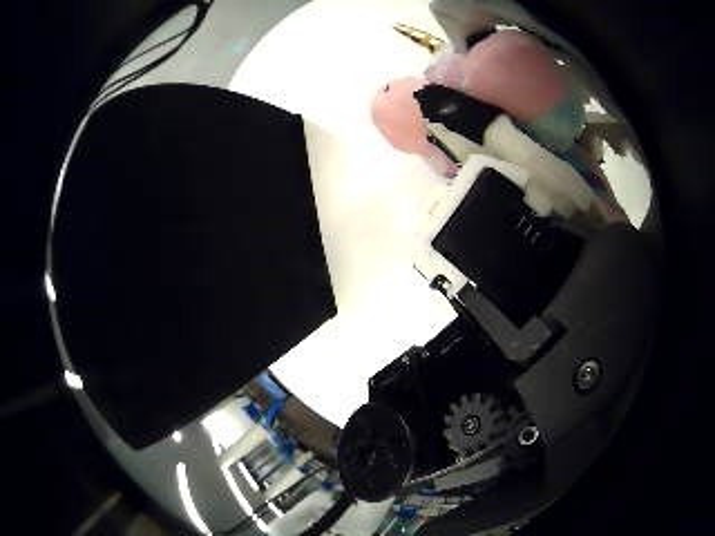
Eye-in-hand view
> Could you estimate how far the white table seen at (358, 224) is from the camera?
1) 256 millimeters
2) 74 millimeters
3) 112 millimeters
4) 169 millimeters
4)
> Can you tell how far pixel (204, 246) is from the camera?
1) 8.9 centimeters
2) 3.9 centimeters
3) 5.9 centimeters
1)
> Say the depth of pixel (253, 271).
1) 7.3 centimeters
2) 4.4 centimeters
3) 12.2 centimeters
3)
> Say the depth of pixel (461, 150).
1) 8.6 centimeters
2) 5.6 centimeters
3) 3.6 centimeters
1)
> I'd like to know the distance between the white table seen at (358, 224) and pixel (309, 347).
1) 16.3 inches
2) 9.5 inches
2)
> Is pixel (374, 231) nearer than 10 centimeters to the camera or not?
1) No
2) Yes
1)
